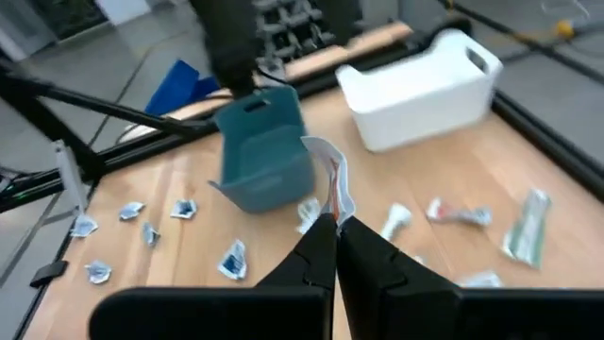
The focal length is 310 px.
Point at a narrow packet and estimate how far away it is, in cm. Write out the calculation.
Location: (231, 265)
Opposite edges: (228, 277), (245, 248)
Apparent size = √((245 - 228)² + (277 - 248)²) = 34 px
Real size ≈ 4.1 cm
Distance = focal length × real size / apparent size = 310 × 4.1 / 34 = 37.4 cm
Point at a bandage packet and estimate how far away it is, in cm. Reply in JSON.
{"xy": [441, 212], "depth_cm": 34.7}
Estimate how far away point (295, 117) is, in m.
0.54
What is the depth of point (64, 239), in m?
0.55
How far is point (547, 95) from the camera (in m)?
1.72
